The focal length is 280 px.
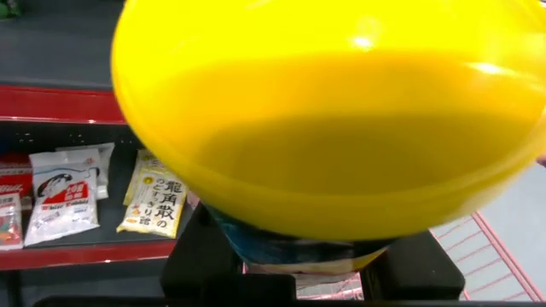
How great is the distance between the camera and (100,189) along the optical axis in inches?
26.48

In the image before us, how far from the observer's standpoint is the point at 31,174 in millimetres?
658

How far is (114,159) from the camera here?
0.761 meters

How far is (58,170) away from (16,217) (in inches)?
4.81

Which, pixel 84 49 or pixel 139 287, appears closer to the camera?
pixel 84 49

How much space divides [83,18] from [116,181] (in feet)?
1.310

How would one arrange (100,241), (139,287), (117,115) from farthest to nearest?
(139,287)
(100,241)
(117,115)

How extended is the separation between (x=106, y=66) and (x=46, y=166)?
0.459 m

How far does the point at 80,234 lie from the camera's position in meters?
0.624

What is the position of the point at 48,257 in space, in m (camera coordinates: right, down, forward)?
(-0.480, 0.220, 0.607)

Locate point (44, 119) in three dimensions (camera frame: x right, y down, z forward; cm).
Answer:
(-26.1, -4.2, 32.4)

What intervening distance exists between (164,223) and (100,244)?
139mm

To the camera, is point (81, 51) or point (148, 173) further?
point (148, 173)

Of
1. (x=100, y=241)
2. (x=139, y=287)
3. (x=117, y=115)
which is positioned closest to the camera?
(x=117, y=115)

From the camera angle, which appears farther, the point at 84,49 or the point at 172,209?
the point at 172,209

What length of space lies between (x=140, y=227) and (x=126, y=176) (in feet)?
0.550

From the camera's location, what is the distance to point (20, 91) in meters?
0.318

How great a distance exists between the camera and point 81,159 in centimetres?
69.4

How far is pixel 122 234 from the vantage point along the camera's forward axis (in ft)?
2.097

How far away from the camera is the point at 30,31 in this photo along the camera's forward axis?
0.406 metres

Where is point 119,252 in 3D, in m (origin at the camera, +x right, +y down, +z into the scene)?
(-0.341, 0.220, 0.632)

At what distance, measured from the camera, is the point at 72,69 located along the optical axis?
350 mm

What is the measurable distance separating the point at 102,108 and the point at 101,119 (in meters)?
0.014
